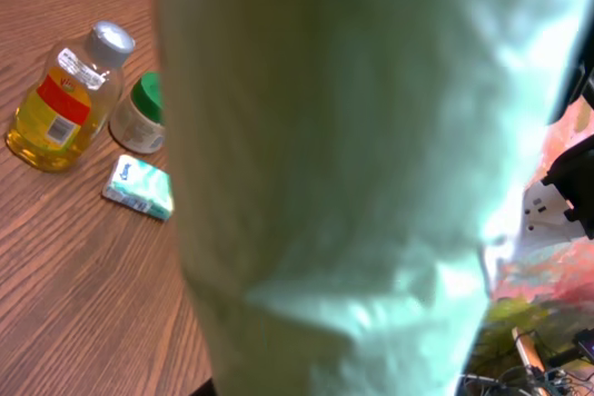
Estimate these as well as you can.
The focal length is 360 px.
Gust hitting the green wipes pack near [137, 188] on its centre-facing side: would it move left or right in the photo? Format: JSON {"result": "left"}
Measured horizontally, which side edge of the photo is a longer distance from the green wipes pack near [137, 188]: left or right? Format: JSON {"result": "right"}
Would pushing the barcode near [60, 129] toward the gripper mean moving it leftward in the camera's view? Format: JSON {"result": "no"}
